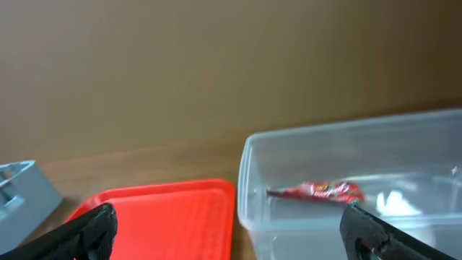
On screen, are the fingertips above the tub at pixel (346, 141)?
No.
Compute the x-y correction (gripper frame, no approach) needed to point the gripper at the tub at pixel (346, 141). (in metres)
0.18 m right; 0.09 m down.
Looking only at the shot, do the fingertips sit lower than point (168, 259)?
No.
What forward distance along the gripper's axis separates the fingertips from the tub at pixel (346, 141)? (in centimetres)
24 cm.
